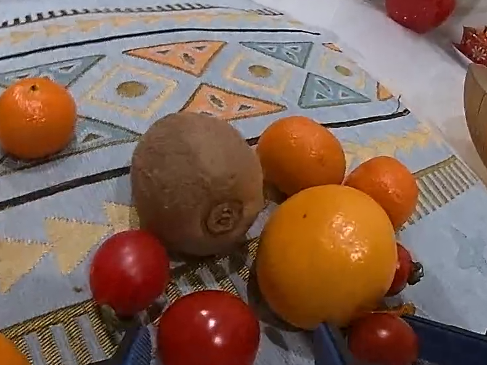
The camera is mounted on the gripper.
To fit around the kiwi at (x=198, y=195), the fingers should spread 1.8 in.
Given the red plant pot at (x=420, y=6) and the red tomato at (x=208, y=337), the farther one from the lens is the red plant pot.
